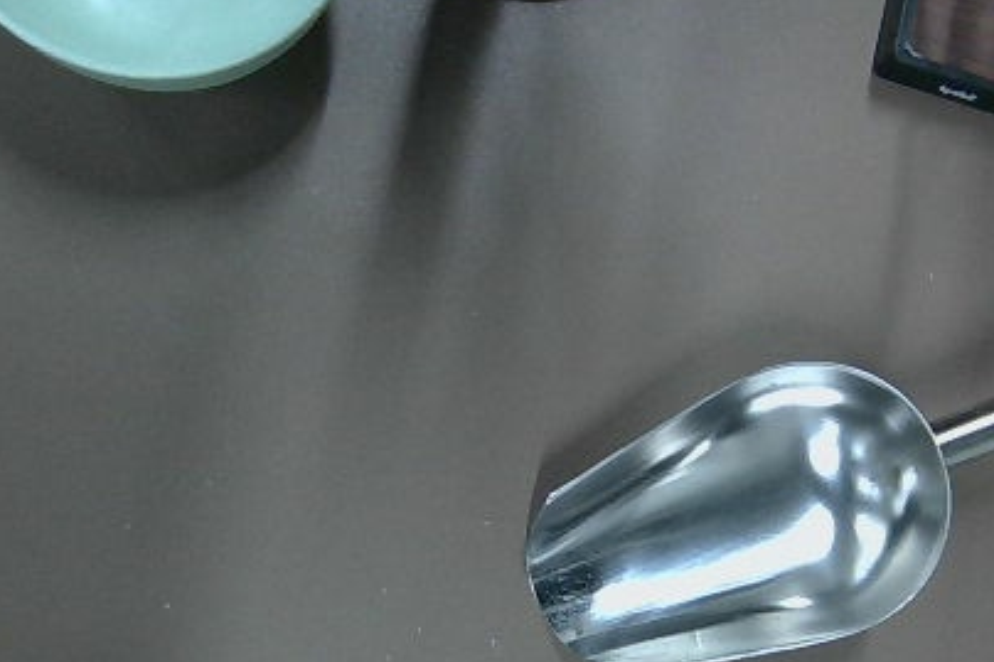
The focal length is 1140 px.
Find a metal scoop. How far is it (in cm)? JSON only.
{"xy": [778, 518], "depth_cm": 40.8}
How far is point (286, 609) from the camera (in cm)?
39.9
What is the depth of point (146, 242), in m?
0.400
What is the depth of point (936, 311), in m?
0.451
